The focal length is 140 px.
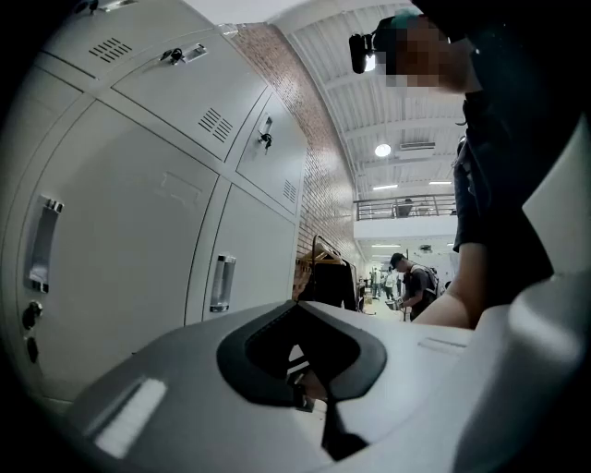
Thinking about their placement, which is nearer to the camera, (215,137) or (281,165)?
(215,137)

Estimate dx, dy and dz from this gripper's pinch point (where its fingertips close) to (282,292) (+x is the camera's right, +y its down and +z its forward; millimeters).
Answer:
(-48, 117, 284)

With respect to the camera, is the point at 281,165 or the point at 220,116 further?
the point at 281,165

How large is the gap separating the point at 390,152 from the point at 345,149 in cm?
152.4

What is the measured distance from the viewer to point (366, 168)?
417.6cm

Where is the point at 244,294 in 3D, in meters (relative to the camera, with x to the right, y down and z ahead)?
(-0.111, 0.129, 0.278)

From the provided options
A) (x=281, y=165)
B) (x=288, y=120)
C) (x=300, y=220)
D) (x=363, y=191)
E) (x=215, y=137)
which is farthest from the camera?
(x=363, y=191)

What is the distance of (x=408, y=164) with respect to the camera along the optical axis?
354.0 centimetres

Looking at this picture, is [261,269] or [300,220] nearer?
[261,269]

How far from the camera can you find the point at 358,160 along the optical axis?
13.672ft

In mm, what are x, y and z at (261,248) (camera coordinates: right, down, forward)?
(-83, 32, 334)

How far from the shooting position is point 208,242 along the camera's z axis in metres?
0.219

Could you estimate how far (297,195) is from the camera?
0.518 metres

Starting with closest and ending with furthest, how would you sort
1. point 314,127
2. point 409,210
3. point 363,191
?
1. point 314,127
2. point 409,210
3. point 363,191

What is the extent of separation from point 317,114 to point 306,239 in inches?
99.91

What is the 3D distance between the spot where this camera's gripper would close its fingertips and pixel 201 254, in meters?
0.194

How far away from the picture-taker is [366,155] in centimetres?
395.9

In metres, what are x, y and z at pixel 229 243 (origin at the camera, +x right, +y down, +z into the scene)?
(-0.129, 0.017, 0.257)

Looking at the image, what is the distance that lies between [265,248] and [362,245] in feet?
14.912

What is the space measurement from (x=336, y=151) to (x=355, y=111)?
1305mm

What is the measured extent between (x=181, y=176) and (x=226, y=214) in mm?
106

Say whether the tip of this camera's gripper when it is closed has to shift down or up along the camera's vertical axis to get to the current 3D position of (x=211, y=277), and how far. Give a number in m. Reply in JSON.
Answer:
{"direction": "down", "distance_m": 0.022}

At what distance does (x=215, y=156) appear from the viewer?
22.8 cm

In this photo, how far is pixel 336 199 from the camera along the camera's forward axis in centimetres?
269.0

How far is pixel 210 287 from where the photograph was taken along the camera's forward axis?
0.214m

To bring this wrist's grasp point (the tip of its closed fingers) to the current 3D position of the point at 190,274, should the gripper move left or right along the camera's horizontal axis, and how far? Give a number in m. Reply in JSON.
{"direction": "left", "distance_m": 0.176}

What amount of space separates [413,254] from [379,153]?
330.9 cm
